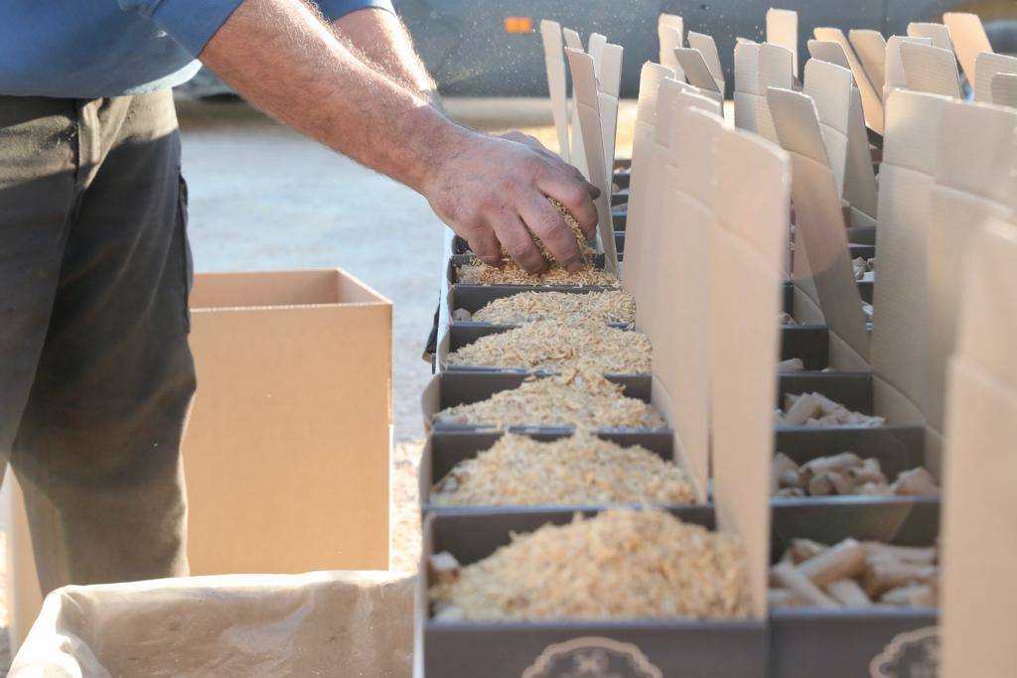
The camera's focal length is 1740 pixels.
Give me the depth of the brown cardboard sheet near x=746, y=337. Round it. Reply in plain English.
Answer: The camera is 117 centimetres from the brown cardboard sheet near x=746, y=337.
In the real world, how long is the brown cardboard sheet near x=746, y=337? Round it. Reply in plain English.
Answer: About 32 centimetres, I think.
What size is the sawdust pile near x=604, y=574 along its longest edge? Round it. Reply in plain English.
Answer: My estimate is 21 centimetres.
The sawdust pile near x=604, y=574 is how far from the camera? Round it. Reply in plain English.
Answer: The sawdust pile near x=604, y=574 sits about 120 centimetres away.
